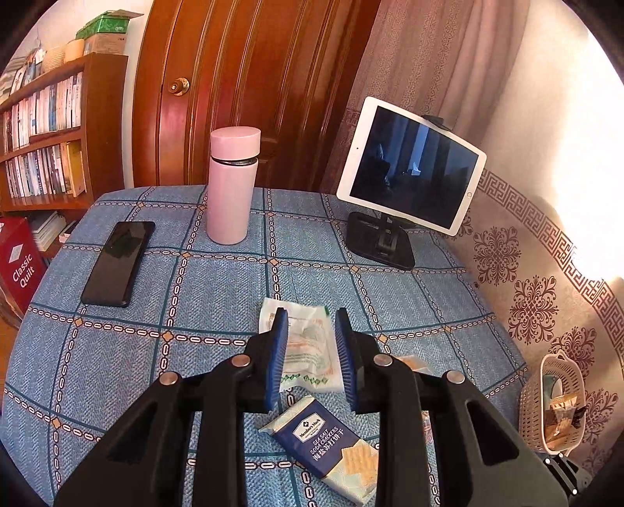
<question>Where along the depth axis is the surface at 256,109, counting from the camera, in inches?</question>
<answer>Somewhere near 28.8 inches.</answer>
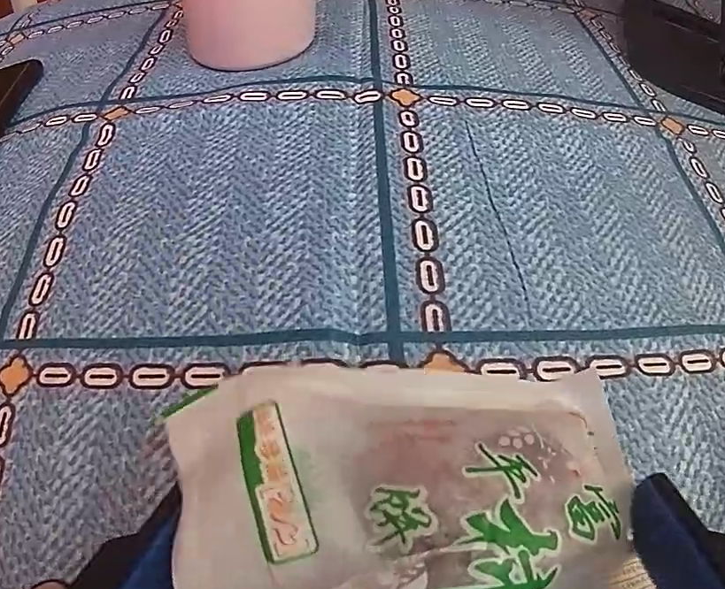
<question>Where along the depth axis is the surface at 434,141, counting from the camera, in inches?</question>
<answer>Somewhere near 7.8 inches.</answer>
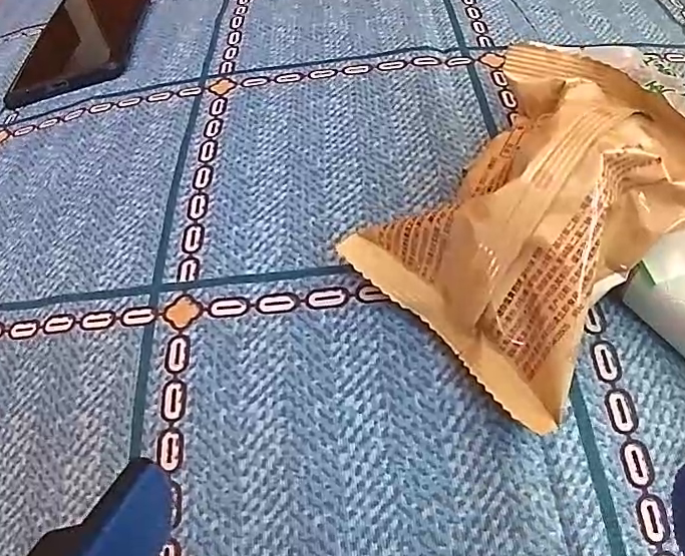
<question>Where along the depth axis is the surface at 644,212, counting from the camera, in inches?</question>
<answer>Somewhere near 5.7 inches.</answer>
